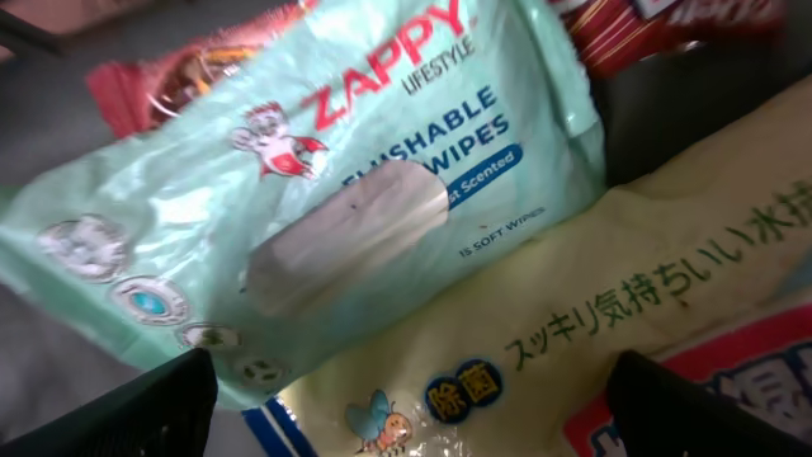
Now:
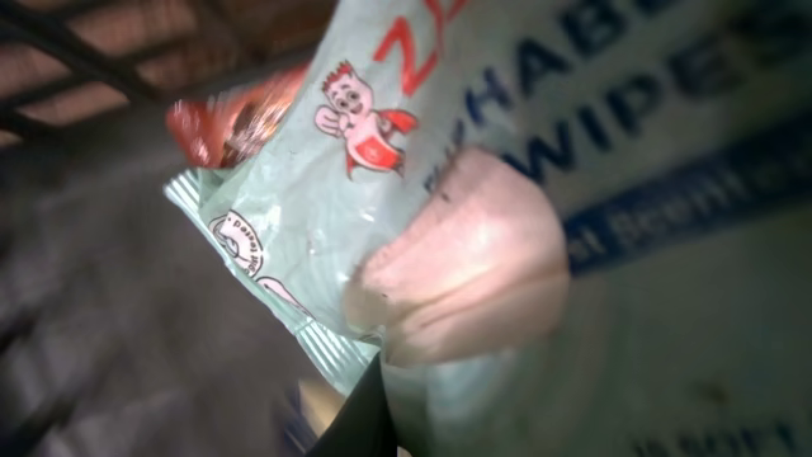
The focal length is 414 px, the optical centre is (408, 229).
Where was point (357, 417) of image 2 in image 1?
on the gripper
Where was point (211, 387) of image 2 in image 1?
hidden
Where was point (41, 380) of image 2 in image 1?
out of view
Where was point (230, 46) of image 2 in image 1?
out of view
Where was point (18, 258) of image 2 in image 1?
out of view
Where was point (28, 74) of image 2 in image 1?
out of view
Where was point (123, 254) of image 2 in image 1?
hidden
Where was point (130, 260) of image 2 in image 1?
hidden
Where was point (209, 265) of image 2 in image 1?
hidden
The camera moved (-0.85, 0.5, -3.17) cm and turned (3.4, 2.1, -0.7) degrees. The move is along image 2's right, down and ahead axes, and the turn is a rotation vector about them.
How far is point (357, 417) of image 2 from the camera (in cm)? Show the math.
In image 1: it moves with the camera, so can't triangulate
Depth by eye ≈ 6.4 cm
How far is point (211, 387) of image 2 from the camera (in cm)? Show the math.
In image 1: hidden, so can't triangulate
Depth by eye ≈ 15.5 cm
